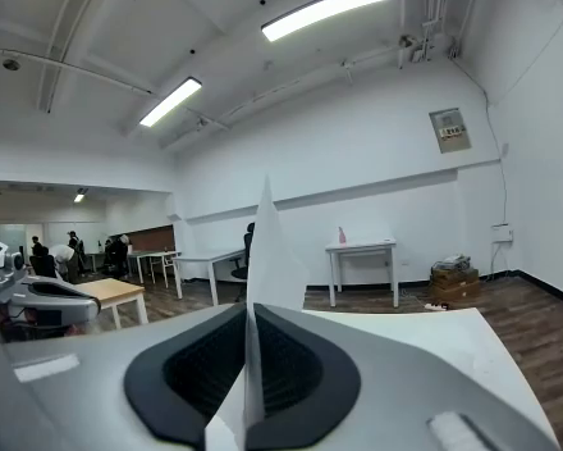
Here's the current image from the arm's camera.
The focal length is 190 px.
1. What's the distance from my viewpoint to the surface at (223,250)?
3126 mm
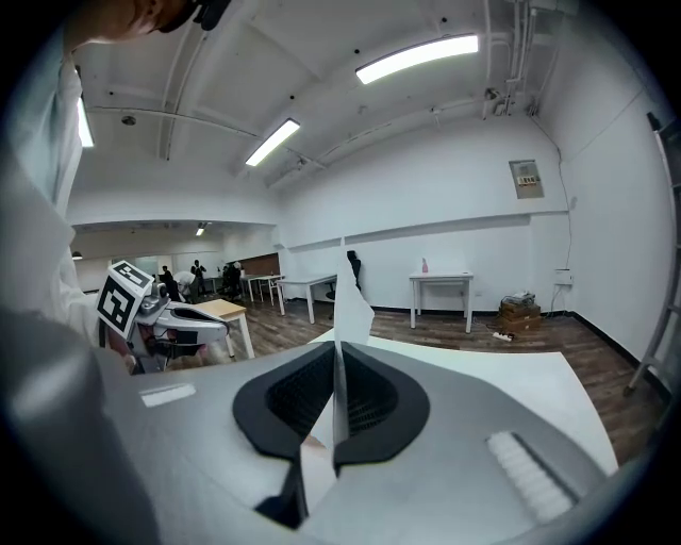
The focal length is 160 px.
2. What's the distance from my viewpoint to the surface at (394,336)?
1799 mm
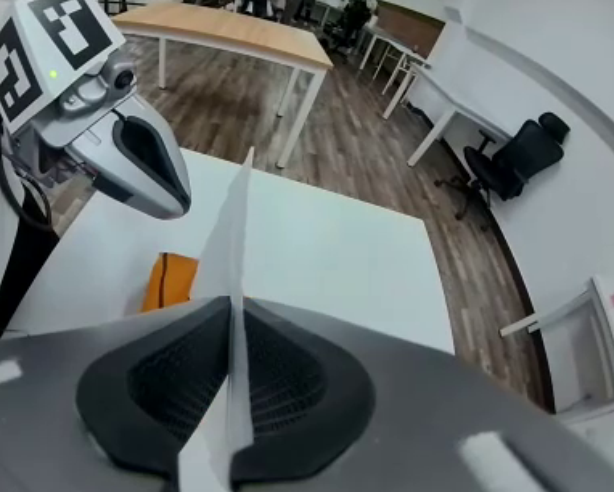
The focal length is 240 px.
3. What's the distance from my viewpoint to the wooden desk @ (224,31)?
847 mm
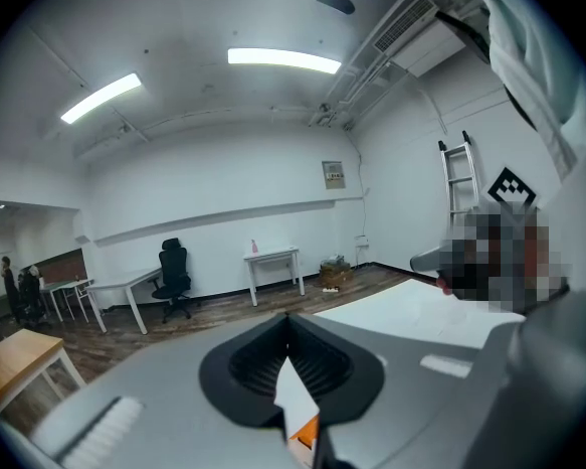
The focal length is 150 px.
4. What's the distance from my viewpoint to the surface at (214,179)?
2051 mm
